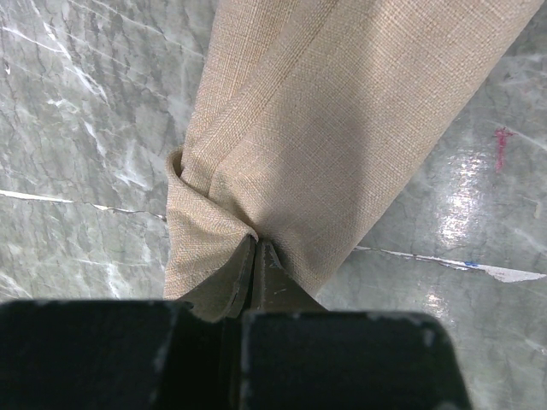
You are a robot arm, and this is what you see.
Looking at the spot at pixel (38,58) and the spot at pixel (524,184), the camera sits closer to the spot at pixel (524,184).
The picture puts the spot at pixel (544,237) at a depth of 12.5 centimetres.
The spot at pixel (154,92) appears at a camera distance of 15.2 centimetres.
